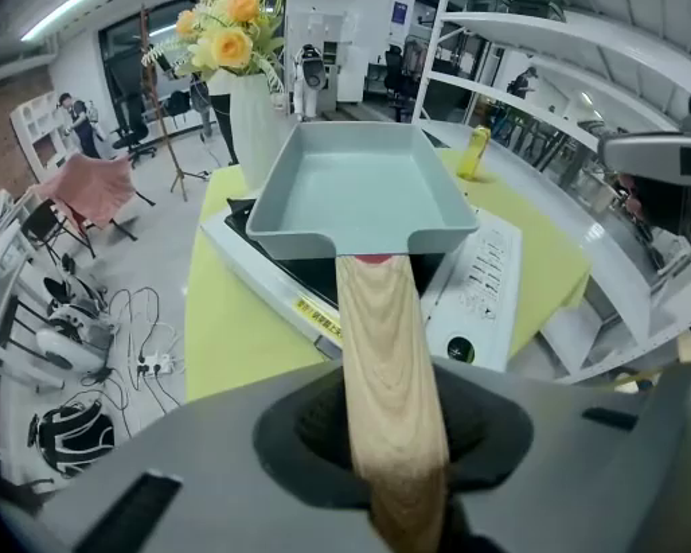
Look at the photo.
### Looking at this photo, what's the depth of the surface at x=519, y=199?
about 41.2 cm

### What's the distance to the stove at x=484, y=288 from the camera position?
about 16.1 cm

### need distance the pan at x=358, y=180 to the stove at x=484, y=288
about 16.4 cm

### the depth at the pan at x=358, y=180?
about 19.3 cm

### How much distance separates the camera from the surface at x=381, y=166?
about 20.7 cm

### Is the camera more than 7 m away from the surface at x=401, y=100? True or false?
false

